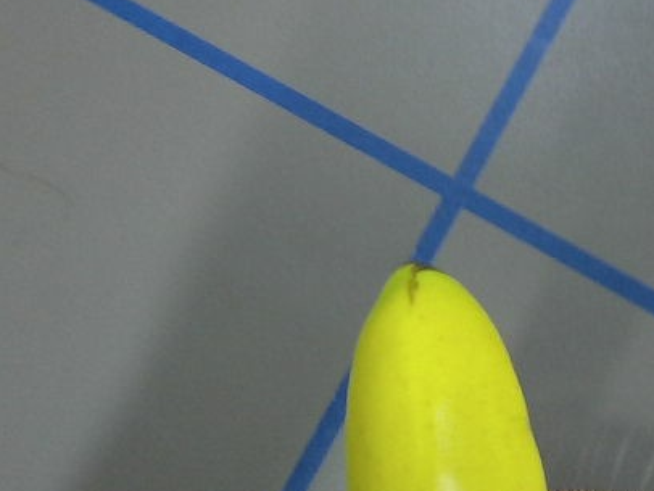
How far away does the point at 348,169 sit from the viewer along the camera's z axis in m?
0.359

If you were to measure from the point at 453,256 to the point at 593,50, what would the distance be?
12.0 centimetres

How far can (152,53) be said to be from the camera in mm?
374

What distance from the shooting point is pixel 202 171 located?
36.6cm

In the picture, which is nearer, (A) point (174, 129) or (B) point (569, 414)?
(B) point (569, 414)

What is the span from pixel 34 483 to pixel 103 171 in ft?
0.500

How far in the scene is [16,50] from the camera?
0.381 meters

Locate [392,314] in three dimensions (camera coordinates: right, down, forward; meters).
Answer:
(0.015, 0.015, 0.164)

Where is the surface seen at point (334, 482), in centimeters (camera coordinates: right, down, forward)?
(0.3, 11.1, 34.5)

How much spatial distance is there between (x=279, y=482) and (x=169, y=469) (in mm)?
52

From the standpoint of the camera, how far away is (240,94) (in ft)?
1.207

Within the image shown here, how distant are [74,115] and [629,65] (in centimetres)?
26.8

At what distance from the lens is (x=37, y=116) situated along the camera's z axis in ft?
1.237

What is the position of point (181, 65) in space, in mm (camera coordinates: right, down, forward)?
(-70, -87, 372)

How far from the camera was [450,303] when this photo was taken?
0.163 m

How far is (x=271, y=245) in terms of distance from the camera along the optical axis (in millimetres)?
359

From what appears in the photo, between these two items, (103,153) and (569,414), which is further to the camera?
(103,153)

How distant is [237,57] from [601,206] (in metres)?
0.189

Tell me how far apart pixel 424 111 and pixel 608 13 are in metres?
0.100

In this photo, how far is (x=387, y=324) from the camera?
0.163 m

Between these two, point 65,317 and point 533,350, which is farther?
point 65,317
